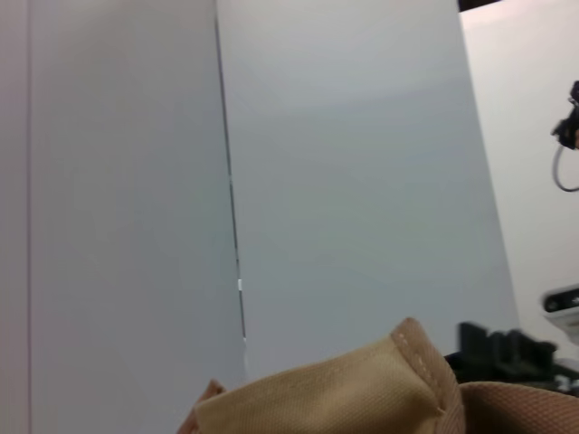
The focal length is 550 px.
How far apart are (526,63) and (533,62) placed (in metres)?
0.03

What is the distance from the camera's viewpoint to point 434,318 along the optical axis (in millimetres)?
814

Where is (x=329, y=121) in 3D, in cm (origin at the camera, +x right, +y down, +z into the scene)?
(7.7, -16.3, 91.5)

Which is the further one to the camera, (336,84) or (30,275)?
(336,84)

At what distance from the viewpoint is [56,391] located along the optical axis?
1.846 feet

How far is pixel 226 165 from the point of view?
0.95m

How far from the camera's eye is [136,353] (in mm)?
674

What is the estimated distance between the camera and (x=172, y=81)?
0.85 metres

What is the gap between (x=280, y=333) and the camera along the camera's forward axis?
0.89 metres

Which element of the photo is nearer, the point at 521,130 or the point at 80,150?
the point at 80,150

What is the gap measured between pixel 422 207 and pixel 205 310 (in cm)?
36.3

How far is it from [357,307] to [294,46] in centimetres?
45.8

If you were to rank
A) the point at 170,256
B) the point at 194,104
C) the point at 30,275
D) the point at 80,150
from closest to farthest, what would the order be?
the point at 30,275, the point at 80,150, the point at 170,256, the point at 194,104

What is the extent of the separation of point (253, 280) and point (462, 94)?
0.44 meters

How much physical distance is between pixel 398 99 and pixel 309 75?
159mm

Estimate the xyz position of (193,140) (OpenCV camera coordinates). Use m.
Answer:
(-0.142, -0.125, 0.871)

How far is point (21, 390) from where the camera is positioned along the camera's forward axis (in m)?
0.53

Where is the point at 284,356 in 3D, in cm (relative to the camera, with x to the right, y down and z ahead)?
(0.2, 21.9, 88.0)

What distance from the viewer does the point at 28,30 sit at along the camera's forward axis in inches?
23.79

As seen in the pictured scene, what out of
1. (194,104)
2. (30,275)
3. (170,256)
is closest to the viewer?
(30,275)

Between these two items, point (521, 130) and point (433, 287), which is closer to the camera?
point (433, 287)

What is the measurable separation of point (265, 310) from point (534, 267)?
6.591 feet

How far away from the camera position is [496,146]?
111.57 inches
